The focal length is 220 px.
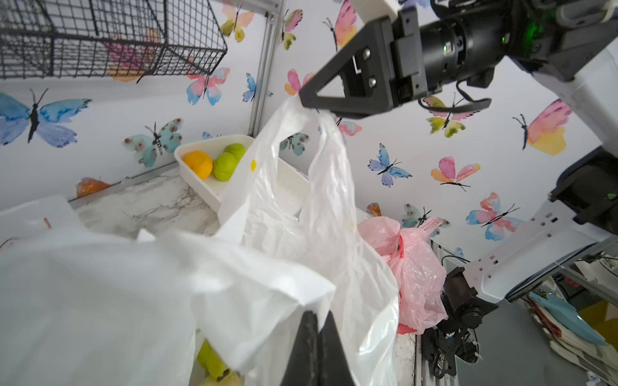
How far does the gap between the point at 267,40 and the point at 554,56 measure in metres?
0.71

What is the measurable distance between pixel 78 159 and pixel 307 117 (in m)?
0.50

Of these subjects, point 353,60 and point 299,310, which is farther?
point 353,60

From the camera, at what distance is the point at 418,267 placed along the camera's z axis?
0.42 metres

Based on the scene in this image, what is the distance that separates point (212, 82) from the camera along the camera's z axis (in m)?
0.60

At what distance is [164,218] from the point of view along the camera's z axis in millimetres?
459

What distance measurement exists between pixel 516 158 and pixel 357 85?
0.64 m

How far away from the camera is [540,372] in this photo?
528 millimetres

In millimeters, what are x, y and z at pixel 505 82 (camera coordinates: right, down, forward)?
(467, -259, 522)

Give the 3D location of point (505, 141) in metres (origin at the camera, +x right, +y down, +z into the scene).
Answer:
(0.510, -0.136, 0.569)

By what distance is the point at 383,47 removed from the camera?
15.1 cm

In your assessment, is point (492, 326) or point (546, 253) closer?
point (546, 253)

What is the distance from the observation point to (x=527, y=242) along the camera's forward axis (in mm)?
351

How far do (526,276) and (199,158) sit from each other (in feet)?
2.24

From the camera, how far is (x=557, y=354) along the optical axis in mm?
594

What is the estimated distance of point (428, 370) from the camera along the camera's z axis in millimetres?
431

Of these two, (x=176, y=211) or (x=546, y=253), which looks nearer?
(x=546, y=253)

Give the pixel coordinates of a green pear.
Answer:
(211,361)
